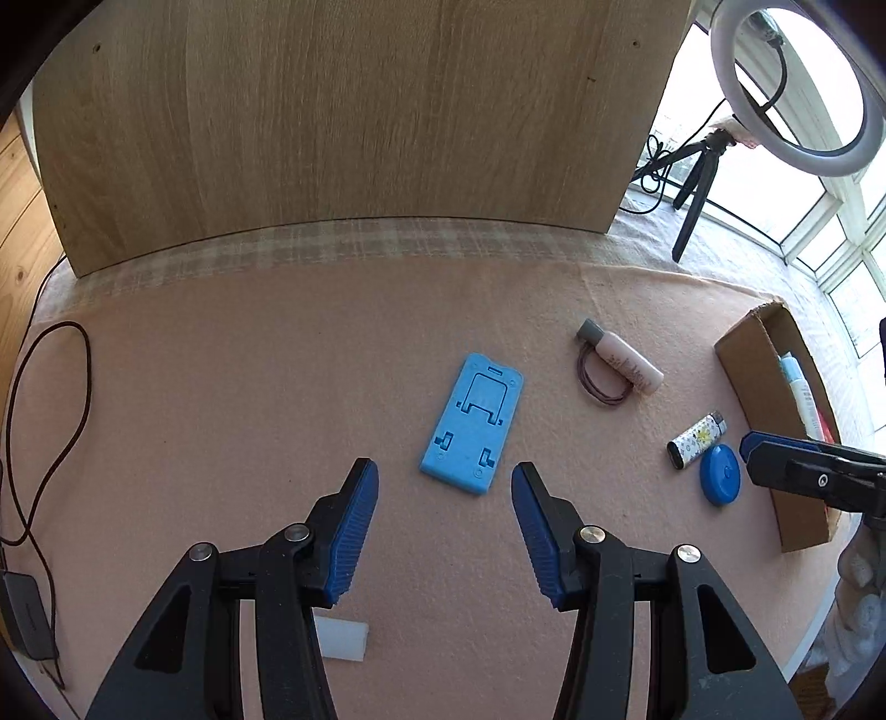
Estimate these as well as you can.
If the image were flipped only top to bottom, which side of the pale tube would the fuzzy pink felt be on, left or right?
left
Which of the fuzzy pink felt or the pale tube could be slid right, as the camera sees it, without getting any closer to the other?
the pale tube
